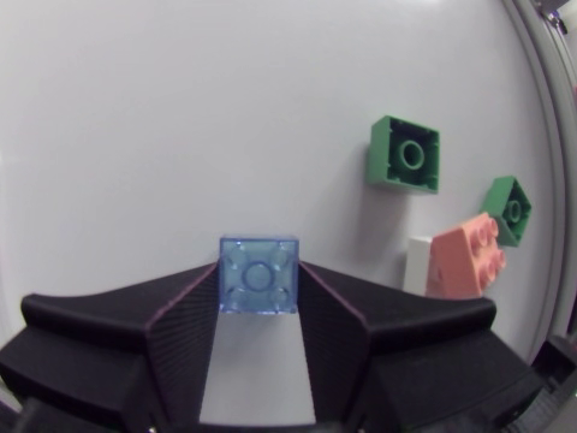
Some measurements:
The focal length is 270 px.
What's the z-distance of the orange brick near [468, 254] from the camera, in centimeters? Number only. 9.9
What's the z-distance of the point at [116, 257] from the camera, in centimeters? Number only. 11.8
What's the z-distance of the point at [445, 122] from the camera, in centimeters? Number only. 14.2
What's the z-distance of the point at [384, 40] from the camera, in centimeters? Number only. 13.6
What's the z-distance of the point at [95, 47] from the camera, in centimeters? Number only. 11.2
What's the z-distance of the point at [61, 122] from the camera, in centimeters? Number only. 11.1
